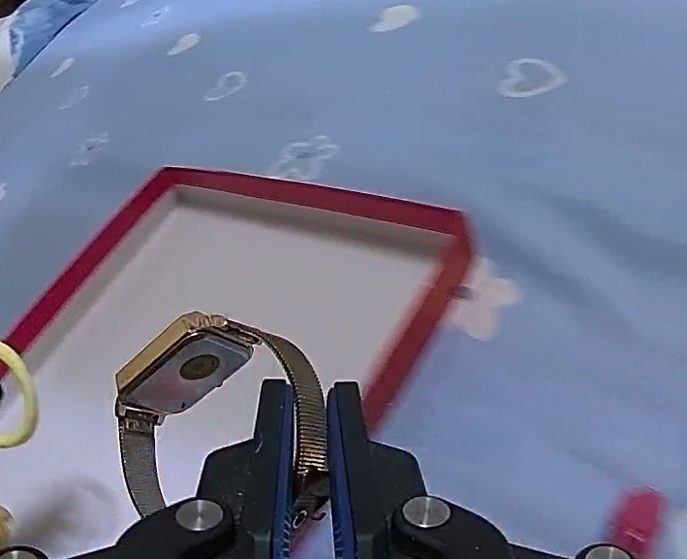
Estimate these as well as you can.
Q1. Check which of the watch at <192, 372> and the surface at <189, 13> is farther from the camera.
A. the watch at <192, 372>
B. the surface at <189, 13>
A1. B.

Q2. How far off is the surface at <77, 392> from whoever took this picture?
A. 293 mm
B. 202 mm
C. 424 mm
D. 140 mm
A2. A.

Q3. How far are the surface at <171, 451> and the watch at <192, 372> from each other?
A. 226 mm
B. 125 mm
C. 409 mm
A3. B.

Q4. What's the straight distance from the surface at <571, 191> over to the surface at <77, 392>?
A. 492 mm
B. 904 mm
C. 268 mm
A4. C.

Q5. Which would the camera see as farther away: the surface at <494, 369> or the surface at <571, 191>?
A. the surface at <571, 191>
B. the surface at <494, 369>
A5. A.

